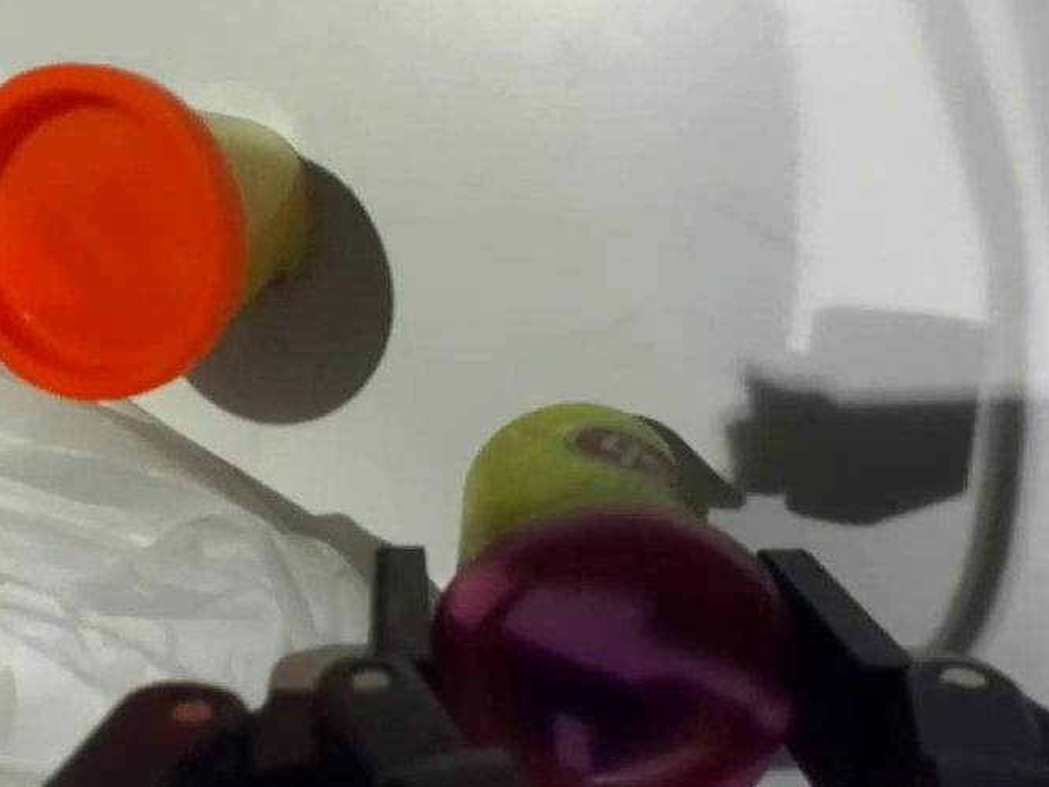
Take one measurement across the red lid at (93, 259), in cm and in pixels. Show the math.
True size ≈ 5.0 cm
Edge pixels: (93, 67), (93, 399)
Size in pixels = 399 - 67 = 332 px
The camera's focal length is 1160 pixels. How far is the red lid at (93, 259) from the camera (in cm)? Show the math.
Distance from the camera = focal length × true size / size in pixels = 1160 × 5.0 / 332 = 17.5 cm
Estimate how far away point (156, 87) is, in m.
0.17
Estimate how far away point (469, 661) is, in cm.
14.2
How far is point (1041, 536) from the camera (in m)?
0.20
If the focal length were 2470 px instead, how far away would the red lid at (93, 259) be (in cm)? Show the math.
Distance from the camera = focal length × true size / size in pixels = 2470 × 5.0 / 332 = 37.2 cm
